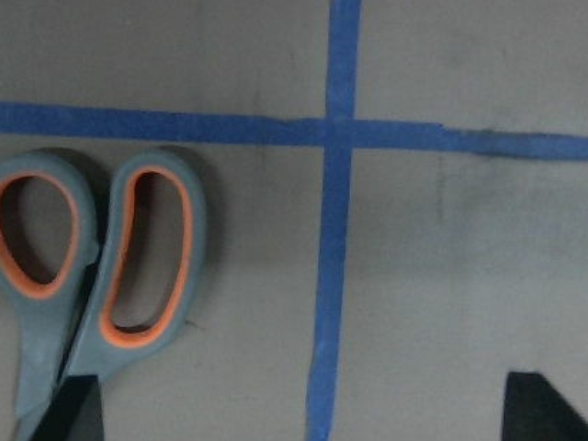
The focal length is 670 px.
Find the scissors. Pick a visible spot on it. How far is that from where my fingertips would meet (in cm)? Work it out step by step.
Where the fingertips would meet: pixel (302, 386), depth ~ 15.9 cm
Scissors: pixel (73, 336), depth ~ 22.9 cm
Forward = object depth - fingertip depth = 22.9 - 15.9 = 7.0 cm
Right of the fingertips ~ -7.4 cm
Down from the fingertips ~ 0.0 cm
Straight-line distance = sqrt(forward**2 + right**2 + down**2) = sqrt(7.0**2 + (-7.4)**2 + 0.0**2) = 10.2 cm
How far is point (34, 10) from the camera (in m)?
0.215
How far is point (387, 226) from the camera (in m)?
0.242
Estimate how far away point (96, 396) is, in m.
0.140
